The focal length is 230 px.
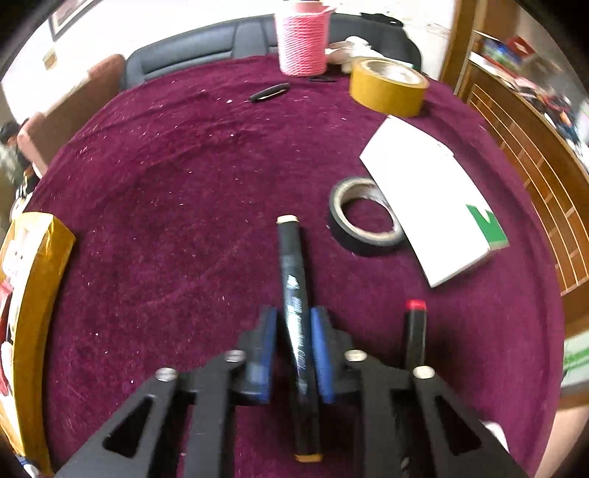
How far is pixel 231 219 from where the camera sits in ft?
0.540

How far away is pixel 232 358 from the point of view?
7.9 cm

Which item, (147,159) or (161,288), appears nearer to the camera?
(161,288)

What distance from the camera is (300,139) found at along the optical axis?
0.681 ft

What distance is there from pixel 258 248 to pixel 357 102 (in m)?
0.252

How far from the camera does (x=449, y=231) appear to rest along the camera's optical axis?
0.094 meters

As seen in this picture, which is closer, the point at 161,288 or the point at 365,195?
the point at 161,288

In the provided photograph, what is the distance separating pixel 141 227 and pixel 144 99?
38.5cm

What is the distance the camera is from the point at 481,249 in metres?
0.078

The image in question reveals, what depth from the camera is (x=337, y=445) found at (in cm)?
9.4

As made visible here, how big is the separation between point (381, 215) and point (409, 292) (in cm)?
6.3

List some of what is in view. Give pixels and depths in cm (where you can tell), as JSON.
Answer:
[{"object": "black gold-capped marker", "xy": [295, 294], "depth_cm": 12.1}, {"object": "black tape ring", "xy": [362, 217]}]

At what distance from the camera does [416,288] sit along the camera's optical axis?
136 millimetres

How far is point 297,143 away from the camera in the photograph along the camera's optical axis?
20.4cm

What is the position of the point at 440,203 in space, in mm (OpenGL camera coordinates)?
(78, 27, -98)

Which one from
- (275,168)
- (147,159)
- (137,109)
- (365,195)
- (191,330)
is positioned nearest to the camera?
(191,330)

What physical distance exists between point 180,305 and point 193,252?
1.54 inches

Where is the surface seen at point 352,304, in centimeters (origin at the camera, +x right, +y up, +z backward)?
(3.8, -3.1, -13.4)
